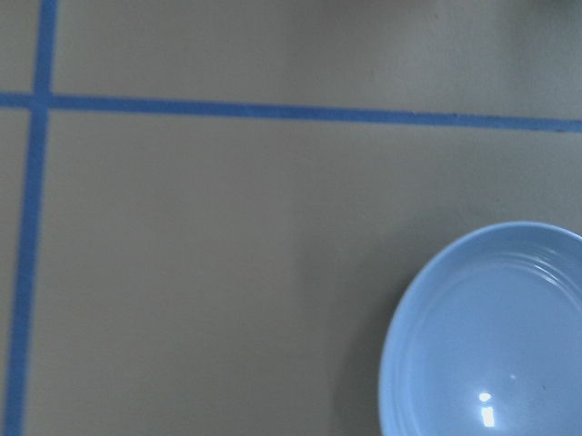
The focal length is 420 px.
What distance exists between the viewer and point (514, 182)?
0.27m

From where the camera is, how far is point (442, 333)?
0.811 feet

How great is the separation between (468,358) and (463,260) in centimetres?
5.8

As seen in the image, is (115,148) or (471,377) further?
(471,377)

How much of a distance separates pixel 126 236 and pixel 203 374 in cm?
8.1

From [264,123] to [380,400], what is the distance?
168 millimetres

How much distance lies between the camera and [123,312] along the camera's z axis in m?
0.21

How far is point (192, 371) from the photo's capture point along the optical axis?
21.7 centimetres

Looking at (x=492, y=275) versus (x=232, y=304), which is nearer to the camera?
(x=232, y=304)

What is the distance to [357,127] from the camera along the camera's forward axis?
0.835 ft

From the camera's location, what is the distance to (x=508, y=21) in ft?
0.95

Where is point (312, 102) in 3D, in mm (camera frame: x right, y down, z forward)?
(12, -70, 251)

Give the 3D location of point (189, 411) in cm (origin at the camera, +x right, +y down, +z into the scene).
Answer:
(-5.2, 9.8, 21.7)

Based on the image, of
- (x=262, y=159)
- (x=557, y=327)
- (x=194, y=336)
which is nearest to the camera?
(x=194, y=336)

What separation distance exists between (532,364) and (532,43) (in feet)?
0.70

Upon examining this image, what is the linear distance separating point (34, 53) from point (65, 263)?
11.3 cm

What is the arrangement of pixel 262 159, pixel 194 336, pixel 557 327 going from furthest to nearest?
pixel 557 327 > pixel 262 159 > pixel 194 336

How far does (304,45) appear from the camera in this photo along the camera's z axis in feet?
0.84

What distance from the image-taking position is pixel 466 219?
25.9 cm

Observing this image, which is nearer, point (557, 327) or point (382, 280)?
point (382, 280)

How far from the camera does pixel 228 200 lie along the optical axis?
23.2 centimetres

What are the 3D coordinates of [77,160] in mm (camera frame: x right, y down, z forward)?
(-111, -31, 219)

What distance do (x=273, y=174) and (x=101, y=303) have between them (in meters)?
0.11
